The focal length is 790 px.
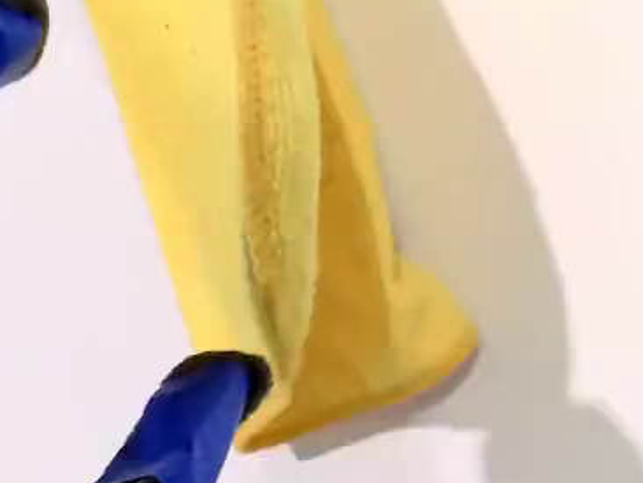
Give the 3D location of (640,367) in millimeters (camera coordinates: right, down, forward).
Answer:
(76, 30, 190)

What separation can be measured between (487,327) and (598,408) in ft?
0.109

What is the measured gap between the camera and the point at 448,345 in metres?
0.204

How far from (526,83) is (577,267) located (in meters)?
0.048

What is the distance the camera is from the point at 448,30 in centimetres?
21.3

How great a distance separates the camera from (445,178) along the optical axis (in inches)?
8.38

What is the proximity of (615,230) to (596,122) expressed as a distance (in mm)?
27

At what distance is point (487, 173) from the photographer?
208 mm

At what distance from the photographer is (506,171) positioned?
0.205 metres

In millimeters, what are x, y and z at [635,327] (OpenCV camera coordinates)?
(74, 21, 190)

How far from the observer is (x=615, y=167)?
0.195 m

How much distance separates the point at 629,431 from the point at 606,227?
1.94 inches

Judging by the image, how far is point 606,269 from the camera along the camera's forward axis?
7.61 inches

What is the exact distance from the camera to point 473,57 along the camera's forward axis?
0.689ft

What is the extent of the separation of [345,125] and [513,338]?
7.0 centimetres

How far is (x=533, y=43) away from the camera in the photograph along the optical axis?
204mm

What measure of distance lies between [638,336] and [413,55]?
9.3 cm

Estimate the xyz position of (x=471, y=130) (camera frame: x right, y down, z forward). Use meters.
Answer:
(0.039, -0.029, 0.210)
